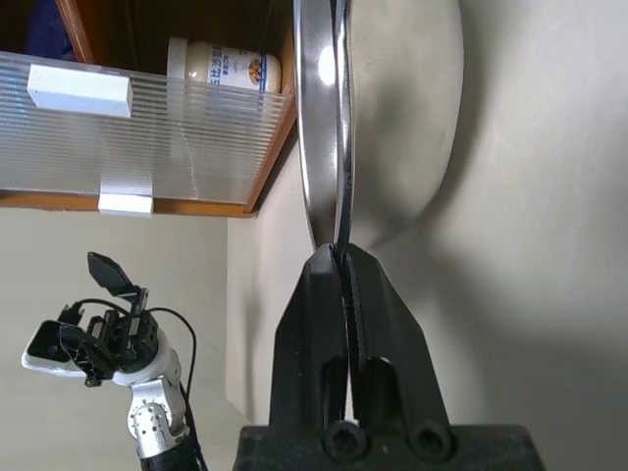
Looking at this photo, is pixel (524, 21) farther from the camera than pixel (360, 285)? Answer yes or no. yes
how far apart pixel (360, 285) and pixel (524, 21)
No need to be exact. 121 mm
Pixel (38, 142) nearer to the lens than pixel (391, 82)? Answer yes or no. no
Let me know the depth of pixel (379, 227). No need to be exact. 136 mm
